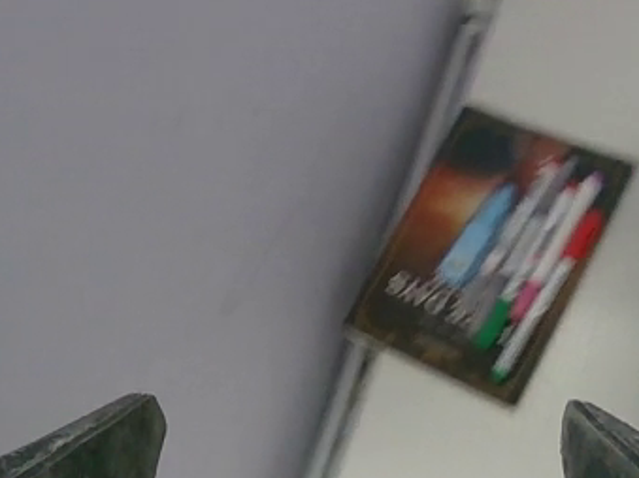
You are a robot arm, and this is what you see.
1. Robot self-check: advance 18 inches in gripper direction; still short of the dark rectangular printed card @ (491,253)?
No
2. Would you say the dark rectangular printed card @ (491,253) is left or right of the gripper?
Right
